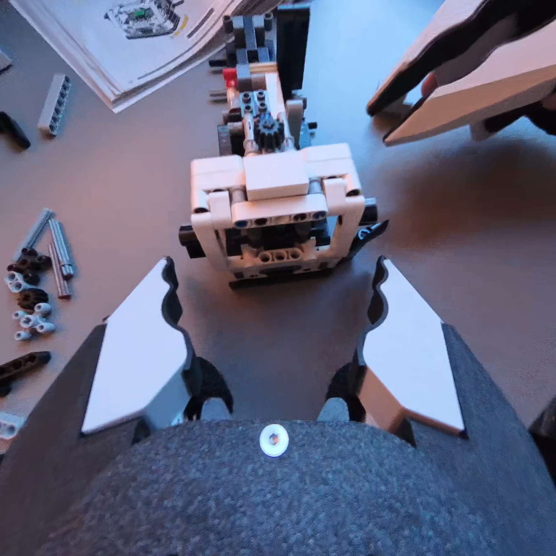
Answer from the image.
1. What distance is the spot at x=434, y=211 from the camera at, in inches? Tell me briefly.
The spot at x=434, y=211 sits 6.5 in from the camera.
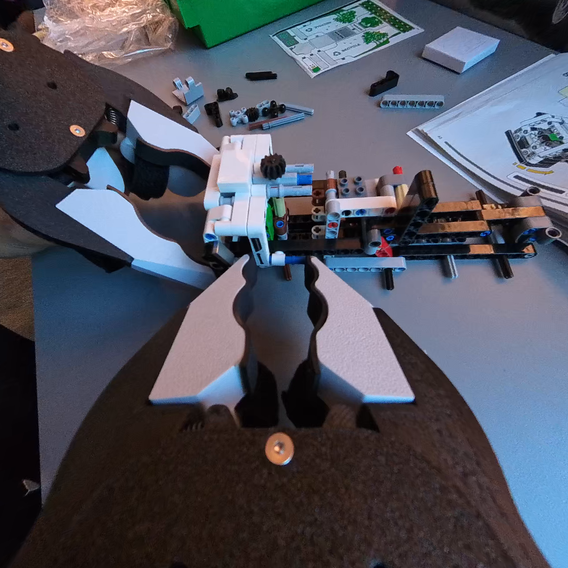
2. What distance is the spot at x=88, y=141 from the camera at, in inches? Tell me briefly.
The spot at x=88, y=141 sits 5.0 in from the camera.
